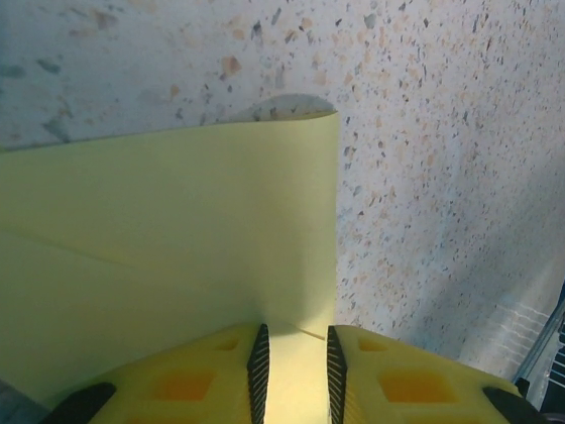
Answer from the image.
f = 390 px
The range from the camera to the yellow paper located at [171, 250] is seventy-one millimetres.
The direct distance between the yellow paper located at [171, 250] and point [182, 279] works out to seven millimetres.
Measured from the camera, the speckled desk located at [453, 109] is one hundred thirty-seven millimetres away.
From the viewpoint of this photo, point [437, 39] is one hundred seventeen millimetres away.
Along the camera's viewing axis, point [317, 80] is eighty-six millimetres out.
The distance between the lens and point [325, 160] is ninety-three millimetres.
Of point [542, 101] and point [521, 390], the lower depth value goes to point [542, 101].
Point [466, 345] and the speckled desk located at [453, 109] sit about one hundred sixty-three millimetres from each other.
